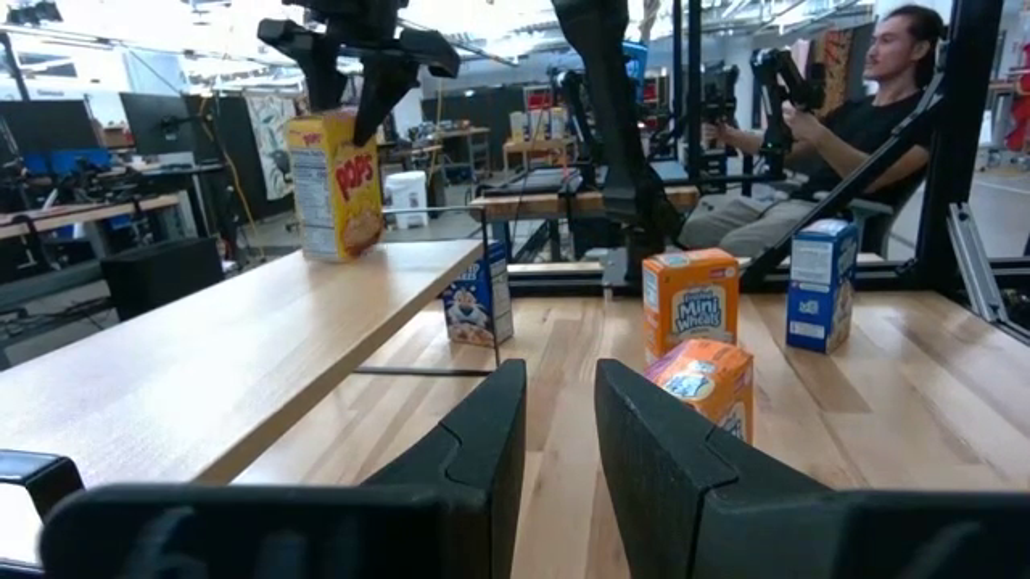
camera-to-yellow cereal box at pixel <338, 195> distance:
17.8 inches
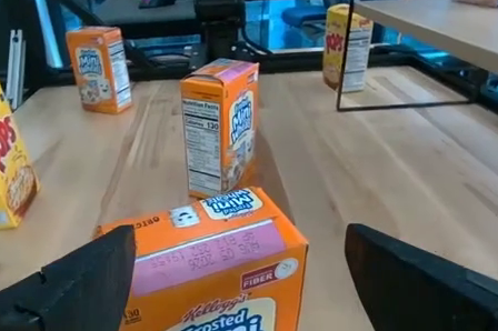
camera-to-orange box at pixel <96, 47> distance:
20.3 inches
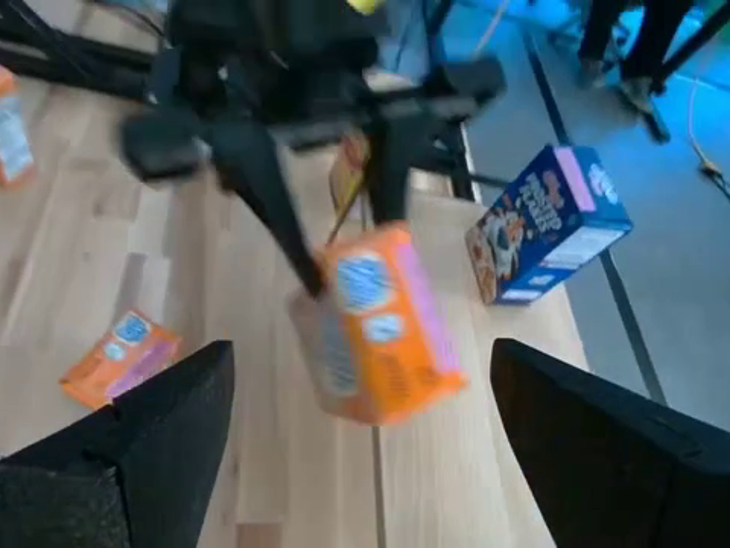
camera-to-blue cereal box distance:
13.6 inches
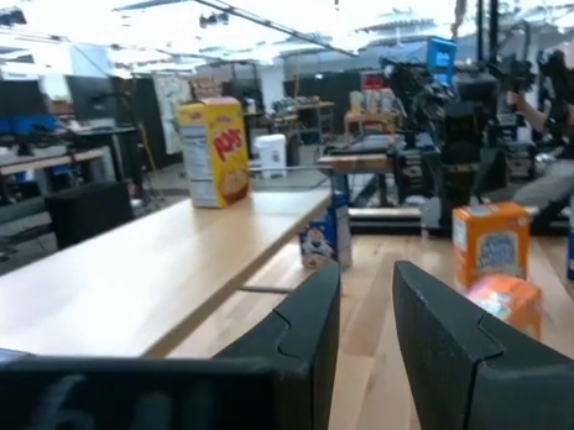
camera-to-blue box at pixel <324, 237> distance:
24.1 inches
